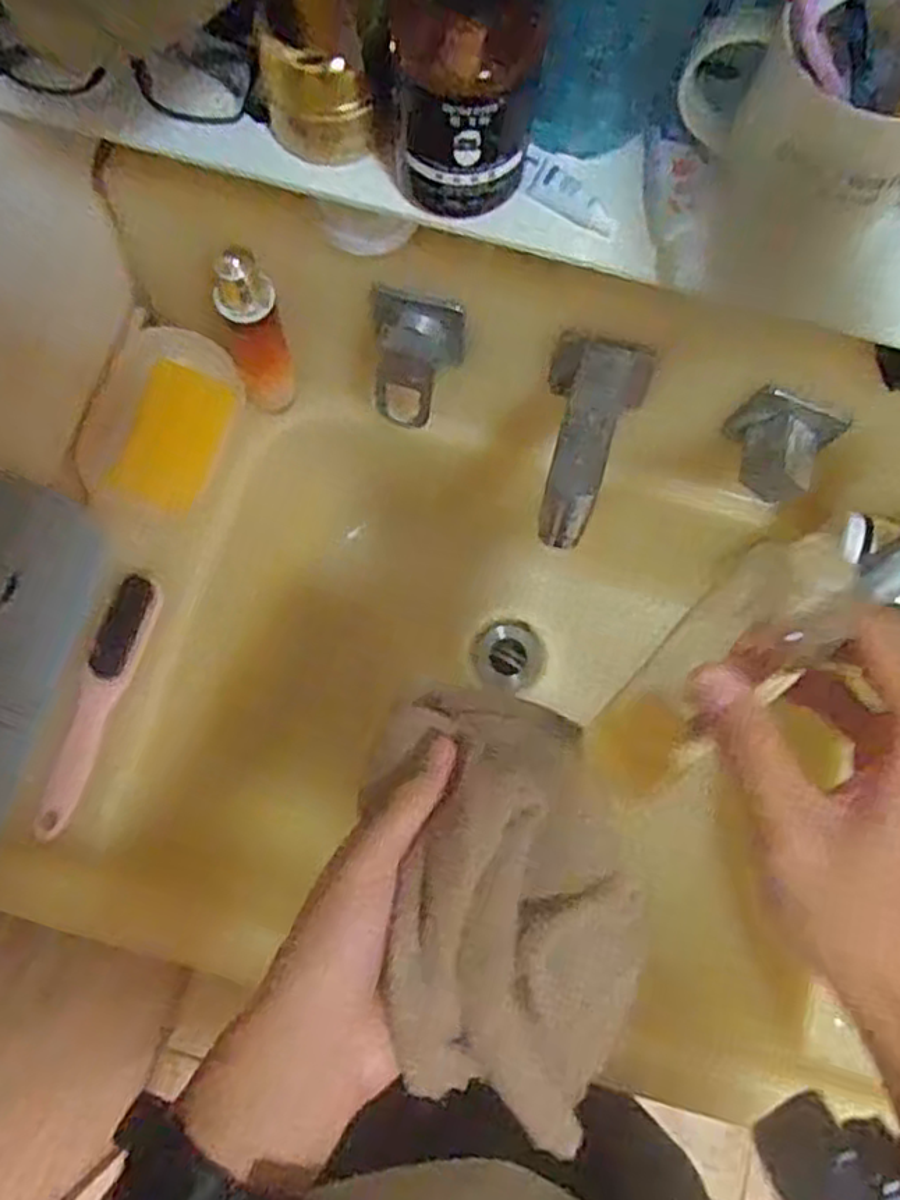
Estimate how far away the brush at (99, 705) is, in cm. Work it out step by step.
Edges: (147, 576), (38, 837)
True size parallel to the image plane ≈ 19.9 cm
Size in the image = √((147 - 38)² + (837 - 576)²) = 283 px
Focal length ≈ 880 px
Distance = focal length · true size / size in the image = 880 · 19.9 / 283 = 61.9 cm
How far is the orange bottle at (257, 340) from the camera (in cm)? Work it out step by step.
Edges: (228, 248), (282, 412)
True size parallel to the image plane ≈ 11.7 cm
Size in the image = √((282 - 228)² + (412 - 248)²) = 173 px
Distance = focal length · true size / size in the image = 880 · 11.7 / 173 = 59.5 cm
